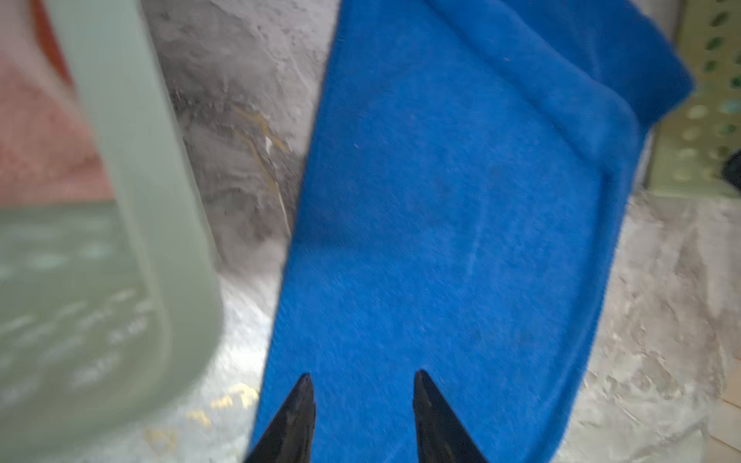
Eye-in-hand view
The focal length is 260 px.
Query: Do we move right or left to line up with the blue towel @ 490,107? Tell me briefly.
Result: Right, that's it.
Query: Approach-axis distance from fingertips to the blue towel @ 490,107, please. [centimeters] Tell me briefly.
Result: 11.2 cm or so.
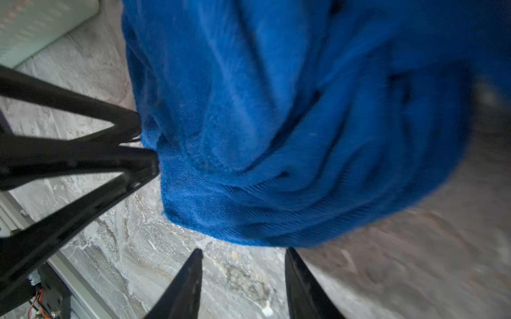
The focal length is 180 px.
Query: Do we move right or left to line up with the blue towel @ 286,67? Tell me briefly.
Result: Right, that's it.
